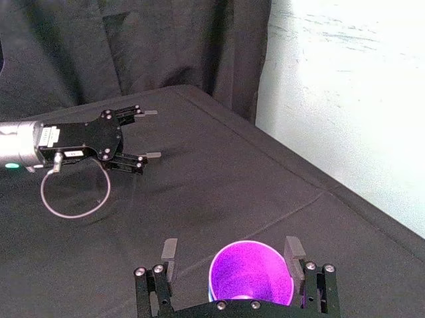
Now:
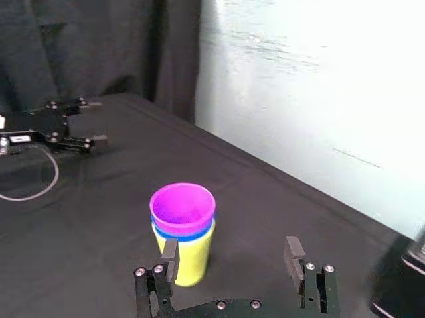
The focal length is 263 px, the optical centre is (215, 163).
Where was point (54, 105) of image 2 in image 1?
[108, 115]
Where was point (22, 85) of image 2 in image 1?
[87, 78]
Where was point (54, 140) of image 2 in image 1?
[105, 157]
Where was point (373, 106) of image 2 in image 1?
out of view
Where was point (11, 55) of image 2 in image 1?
[77, 49]
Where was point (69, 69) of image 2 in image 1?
[130, 61]
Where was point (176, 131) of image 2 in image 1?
[235, 135]
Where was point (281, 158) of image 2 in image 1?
[354, 167]
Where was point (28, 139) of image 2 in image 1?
[82, 154]
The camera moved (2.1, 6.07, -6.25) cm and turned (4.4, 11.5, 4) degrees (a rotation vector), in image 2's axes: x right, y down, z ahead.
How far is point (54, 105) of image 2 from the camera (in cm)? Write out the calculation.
Same point in image 1: (108, 115)
Lens distortion: small
With the camera's turn undone = (108, 115) rotated by (-4.4, -11.5, -4) degrees = (39, 142)
Parallax in y = 142 - 105 = 37 px
Pixels from centre = 142 - 163 = -21 px
Depth = (focal length · move down - pixels from centre · move ahead) / parallax = (263 · 6.07 - (-21) · (-6.25)) / 37 = (1596.41 - 131.25) / 37 = 1465.16 / 37 = 39.6 cm
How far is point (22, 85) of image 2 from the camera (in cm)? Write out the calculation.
Same point in image 1: (87, 78)
Lens distortion: small
With the camera's turn undone = (87, 78) rotated by (-4.4, -11.5, -4) degrees = (12, 102)
Parallax in y = 102 - 85 = 17 px
Pixels from centre = 102 - 163 = -61 px
Depth = (focal length · move down - pixels from centre · move ahead) / parallax = (263 · 6.07 - (-61) · (-6.25)) / 17 = (1596.41 - 381.25) / 17 = 1215.16 / 17 = 71.5 cm
